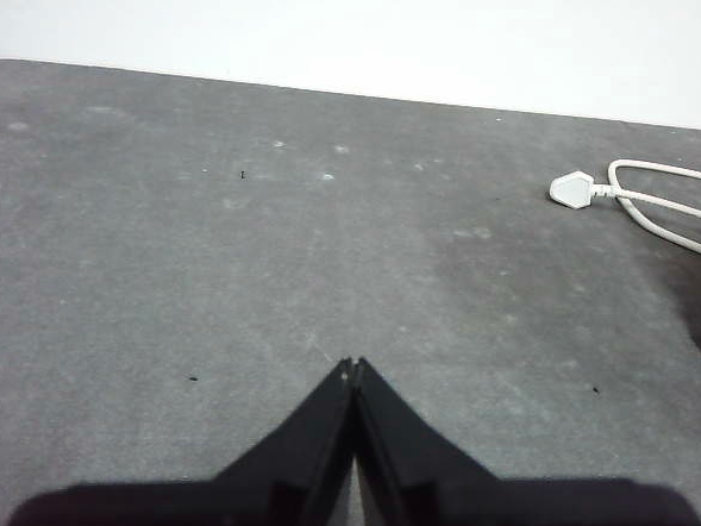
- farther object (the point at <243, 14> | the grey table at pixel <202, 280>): point at <243, 14>
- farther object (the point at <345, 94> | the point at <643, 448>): point at <345, 94>
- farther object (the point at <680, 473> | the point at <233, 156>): point at <233, 156>
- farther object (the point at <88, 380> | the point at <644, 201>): point at <644, 201>
